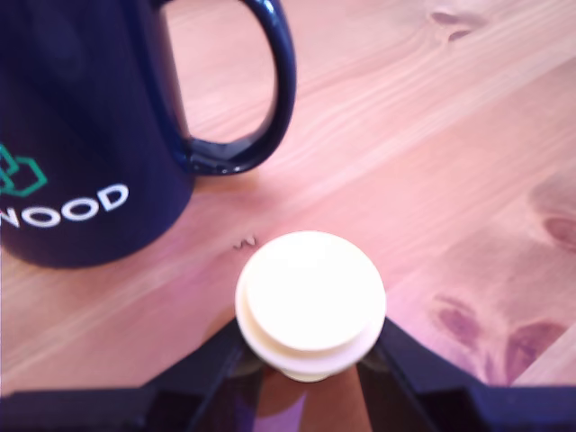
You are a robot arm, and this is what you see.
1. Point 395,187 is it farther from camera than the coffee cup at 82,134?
yes
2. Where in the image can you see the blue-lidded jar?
I can't tell, because I don't see any blue-lidded jar.
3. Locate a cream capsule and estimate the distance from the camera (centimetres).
310,302, 9.8 centimetres
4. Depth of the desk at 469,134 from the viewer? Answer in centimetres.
around 19.2 centimetres
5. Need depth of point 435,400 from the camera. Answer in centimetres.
around 6.5 centimetres
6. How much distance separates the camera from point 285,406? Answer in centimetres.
around 12.4 centimetres
